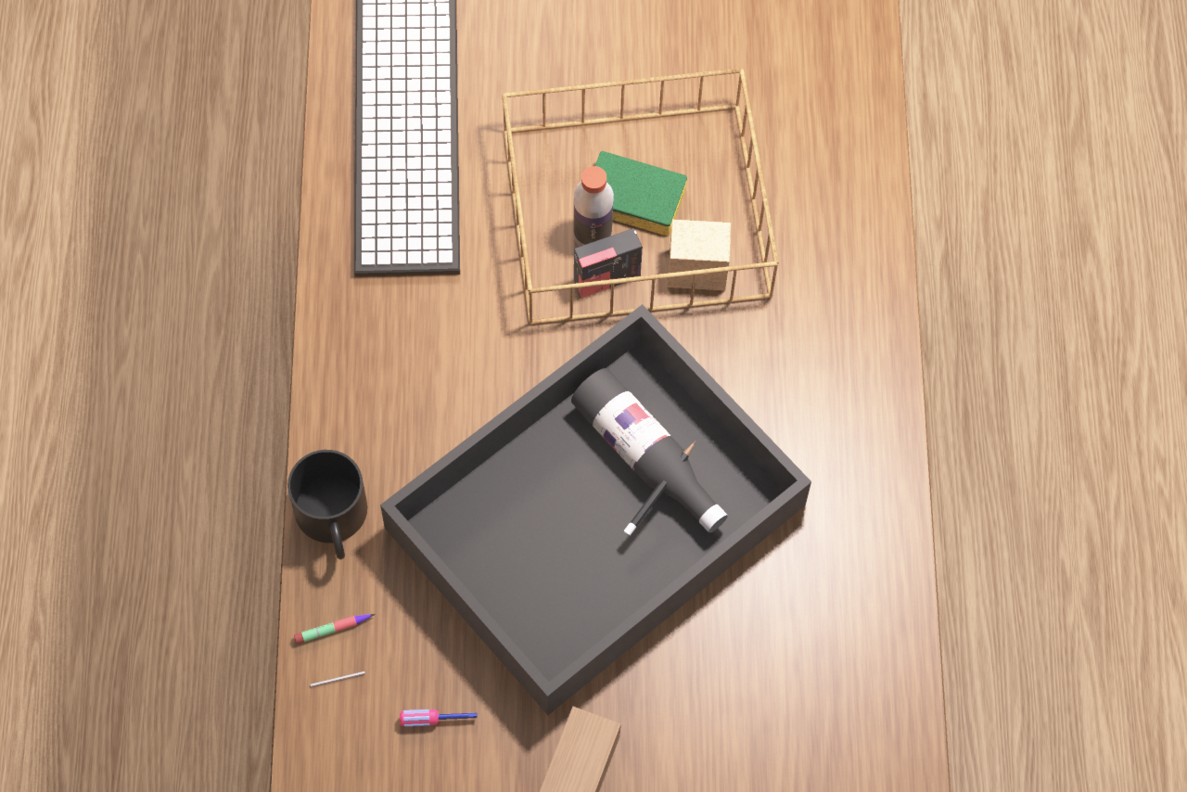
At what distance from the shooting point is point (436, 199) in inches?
119.81

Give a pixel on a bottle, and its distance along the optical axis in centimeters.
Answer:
(593,207), 293.3 centimeters

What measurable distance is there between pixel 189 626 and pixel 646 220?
108.5 cm

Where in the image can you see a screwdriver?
[428,717]

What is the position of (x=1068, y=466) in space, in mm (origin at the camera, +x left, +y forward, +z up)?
(-737, 3783, -110)

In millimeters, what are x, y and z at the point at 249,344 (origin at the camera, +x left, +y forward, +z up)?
(543, 3851, 81)

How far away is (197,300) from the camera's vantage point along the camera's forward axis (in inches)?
152.82

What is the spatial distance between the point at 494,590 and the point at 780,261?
1.824 ft

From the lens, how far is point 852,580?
2.859 metres

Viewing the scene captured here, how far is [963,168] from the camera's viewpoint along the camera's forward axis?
399.7 cm

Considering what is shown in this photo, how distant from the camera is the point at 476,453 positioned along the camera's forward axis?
286.8 centimetres

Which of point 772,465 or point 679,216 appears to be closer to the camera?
point 772,465

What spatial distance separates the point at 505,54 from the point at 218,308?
925 mm

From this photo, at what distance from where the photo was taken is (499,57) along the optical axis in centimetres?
314.5

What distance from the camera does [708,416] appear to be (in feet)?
9.642

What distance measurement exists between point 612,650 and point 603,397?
309 mm

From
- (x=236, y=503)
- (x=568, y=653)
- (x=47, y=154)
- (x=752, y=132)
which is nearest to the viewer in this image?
(x=568, y=653)

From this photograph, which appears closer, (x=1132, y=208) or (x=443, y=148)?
(x=443, y=148)

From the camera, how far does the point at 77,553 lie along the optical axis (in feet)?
12.153
